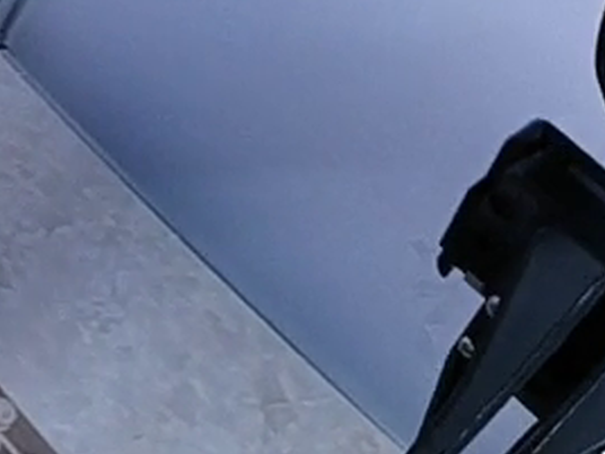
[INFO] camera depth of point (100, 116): 71.8 cm
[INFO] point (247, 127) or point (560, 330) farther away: point (247, 127)
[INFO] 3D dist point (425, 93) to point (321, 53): 9.0 cm
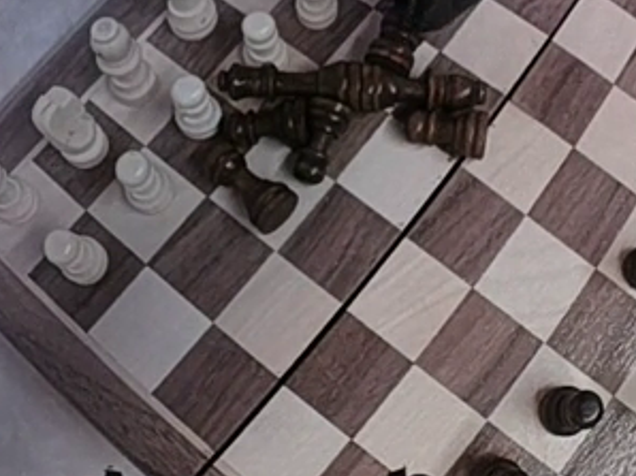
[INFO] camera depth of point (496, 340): 23.7 cm
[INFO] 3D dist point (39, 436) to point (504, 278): 17.2 cm
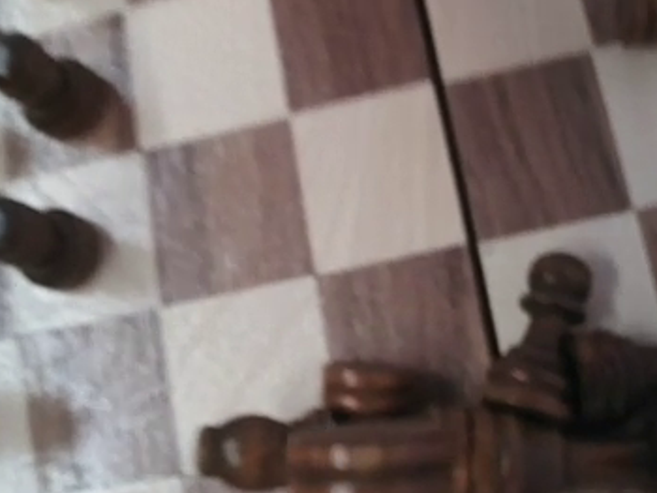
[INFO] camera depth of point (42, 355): 18.0 cm
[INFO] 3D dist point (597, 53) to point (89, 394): 11.3 cm
